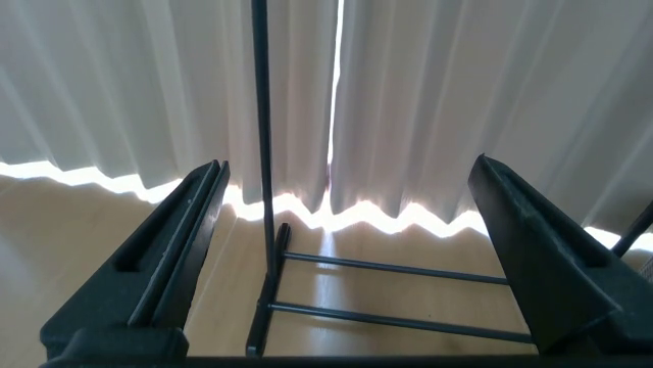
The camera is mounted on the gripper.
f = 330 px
(1) is the point at x=352, y=193 more distant from the lens than the point at x=271, y=299
Solution: Yes
(2) So how far away from us is the point at x=452, y=100 in this picture (cm)? Use a full sentence.
Solution: The z-distance from the camera to the point at x=452, y=100 is 81.8 cm.
(3) Does the point at x=476, y=25 lie beyond 40 cm of the camera?
Solution: Yes
(4) If you stretched a string from the point at x=290, y=32 straight to the point at x=243, y=103, how long would it be (cm)? Use a full sentence.
Solution: Between the point at x=290, y=32 and the point at x=243, y=103, the distance is 23.4 cm.
(5) the point at x=243, y=103 vs the point at x=290, y=32, which is further away
Use a full sentence.
Solution: In this photo, of the point at x=243, y=103 and the point at x=290, y=32, the more distant one is the point at x=243, y=103.
(6) If I'm looking through this camera, how far away is the point at x=643, y=156 (cm)? Use a full sentence.
Solution: In this image, the depth of the point at x=643, y=156 is roughly 83.2 cm.
